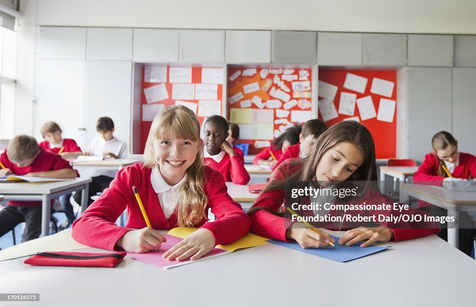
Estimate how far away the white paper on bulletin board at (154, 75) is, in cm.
521.5
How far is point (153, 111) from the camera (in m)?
5.312
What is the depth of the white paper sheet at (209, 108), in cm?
517.2
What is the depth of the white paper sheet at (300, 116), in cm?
519.9
